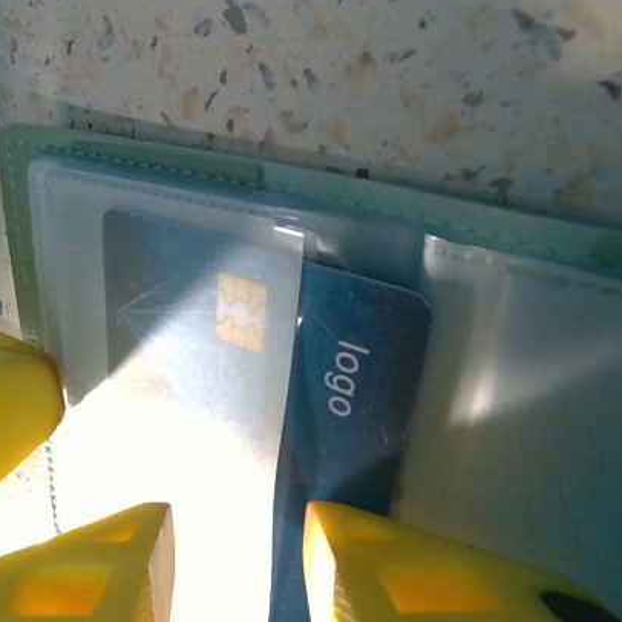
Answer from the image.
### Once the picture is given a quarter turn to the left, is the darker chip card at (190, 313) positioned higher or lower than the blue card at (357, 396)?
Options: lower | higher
lower

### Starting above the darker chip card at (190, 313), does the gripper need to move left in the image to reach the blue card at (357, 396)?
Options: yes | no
no

